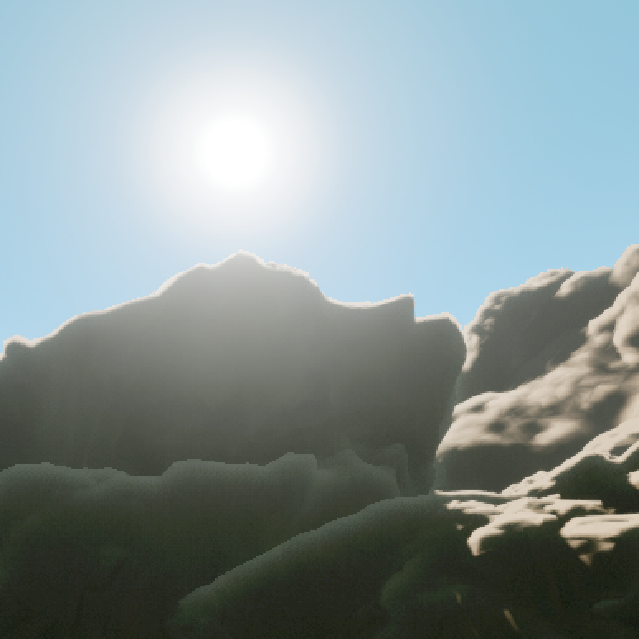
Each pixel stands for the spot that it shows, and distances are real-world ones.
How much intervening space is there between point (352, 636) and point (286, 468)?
11016 mm

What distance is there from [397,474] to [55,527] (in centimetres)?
2438

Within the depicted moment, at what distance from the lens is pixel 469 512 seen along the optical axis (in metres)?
16.1

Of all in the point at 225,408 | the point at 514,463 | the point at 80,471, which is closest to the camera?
the point at 80,471

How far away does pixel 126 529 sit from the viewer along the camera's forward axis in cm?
1853

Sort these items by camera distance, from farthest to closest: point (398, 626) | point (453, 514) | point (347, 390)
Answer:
point (347, 390), point (453, 514), point (398, 626)

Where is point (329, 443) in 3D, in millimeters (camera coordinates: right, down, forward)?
(574, 8798, 37048)

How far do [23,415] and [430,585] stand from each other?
38447 mm

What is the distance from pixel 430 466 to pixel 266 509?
2637 cm

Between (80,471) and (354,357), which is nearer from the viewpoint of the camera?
(80,471)

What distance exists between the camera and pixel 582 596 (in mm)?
13059

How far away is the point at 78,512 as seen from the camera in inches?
733

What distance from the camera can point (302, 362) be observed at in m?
43.2

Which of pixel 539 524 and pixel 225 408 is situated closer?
pixel 539 524

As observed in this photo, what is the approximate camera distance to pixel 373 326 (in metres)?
48.1

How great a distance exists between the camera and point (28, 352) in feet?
141

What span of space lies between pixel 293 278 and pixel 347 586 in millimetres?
33860

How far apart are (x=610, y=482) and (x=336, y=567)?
876cm

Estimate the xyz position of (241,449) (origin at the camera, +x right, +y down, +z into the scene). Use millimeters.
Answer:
(-5717, 9517, 37765)

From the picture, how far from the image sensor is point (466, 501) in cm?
1805

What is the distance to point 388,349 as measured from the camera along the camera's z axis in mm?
48321

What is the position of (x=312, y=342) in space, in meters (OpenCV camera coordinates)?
(-0.70, 2.07, 44.34)

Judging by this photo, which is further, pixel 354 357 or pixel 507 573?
pixel 354 357
